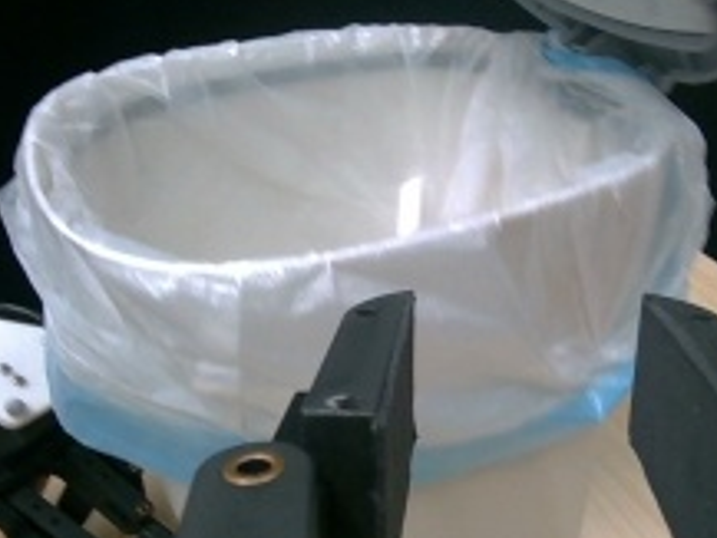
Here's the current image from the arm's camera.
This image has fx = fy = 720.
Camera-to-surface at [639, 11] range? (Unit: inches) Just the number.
9.9
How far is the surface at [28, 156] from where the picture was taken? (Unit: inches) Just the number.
9.1
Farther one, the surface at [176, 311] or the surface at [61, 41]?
surface at [61, 41]
